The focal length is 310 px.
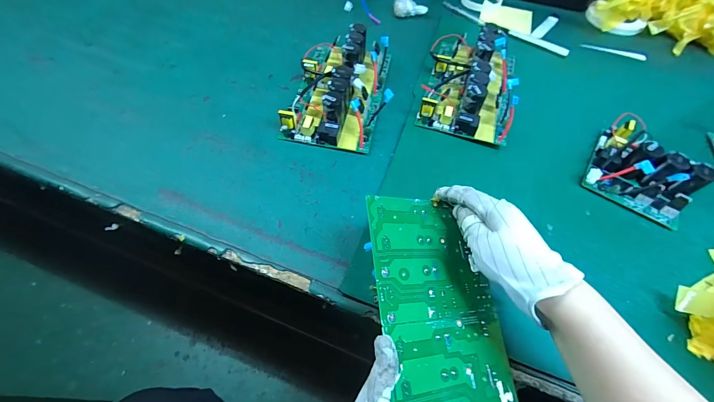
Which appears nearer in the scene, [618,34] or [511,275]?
[511,275]

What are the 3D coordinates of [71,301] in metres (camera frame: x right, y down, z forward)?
(-0.927, 0.327, 1.022)

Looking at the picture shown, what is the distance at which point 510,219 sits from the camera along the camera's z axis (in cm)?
28.1

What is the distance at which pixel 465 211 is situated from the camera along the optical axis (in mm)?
313

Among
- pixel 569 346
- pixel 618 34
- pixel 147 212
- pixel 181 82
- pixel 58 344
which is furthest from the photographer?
pixel 58 344

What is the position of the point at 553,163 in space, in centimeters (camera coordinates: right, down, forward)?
(29.9, -5.7, 47.7)

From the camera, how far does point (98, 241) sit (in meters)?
1.032

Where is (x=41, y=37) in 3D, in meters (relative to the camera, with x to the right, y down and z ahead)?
(-0.604, -0.314, 0.602)

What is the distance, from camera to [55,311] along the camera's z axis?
1.027m

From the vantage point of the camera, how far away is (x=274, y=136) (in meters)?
0.478

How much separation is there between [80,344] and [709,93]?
1.677 m

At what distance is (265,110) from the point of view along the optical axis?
0.506 metres

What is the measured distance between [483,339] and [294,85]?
18.52 inches

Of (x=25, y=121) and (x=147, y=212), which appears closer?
(x=147, y=212)

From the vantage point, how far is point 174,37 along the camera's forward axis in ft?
1.960

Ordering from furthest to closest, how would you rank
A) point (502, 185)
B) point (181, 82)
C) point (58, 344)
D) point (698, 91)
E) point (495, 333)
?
point (58, 344) > point (698, 91) > point (181, 82) > point (502, 185) > point (495, 333)

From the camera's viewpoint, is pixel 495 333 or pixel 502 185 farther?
pixel 502 185

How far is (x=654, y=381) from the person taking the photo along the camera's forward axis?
22.0 cm

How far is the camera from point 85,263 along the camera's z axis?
105.4cm

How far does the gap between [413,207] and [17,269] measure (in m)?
1.459

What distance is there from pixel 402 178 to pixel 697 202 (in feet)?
1.327

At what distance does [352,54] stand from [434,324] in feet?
1.388

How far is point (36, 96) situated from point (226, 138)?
0.340m
